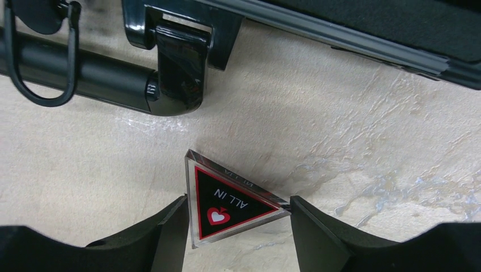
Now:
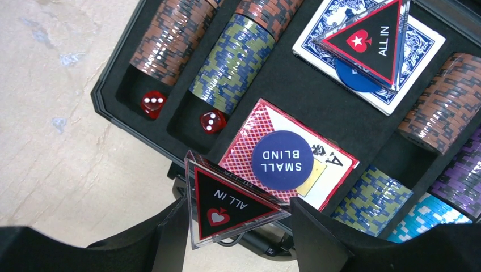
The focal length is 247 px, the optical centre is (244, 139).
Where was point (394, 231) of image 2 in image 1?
out of view
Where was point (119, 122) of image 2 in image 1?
out of view
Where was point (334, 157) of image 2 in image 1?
out of view
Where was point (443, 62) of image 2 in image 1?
out of view
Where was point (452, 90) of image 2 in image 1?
out of view
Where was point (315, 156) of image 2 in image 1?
out of view
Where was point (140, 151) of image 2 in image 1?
out of view
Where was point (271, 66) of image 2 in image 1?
out of view
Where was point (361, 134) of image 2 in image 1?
out of view
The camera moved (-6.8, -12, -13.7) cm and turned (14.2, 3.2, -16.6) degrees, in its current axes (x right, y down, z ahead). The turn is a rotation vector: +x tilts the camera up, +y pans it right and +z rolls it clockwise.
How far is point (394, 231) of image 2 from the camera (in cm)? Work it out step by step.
In image 1: out of view, so can't triangulate
Depth: about 20.7 cm
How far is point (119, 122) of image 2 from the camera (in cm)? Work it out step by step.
In image 1: out of view, so can't triangulate
Depth: about 20.6 cm
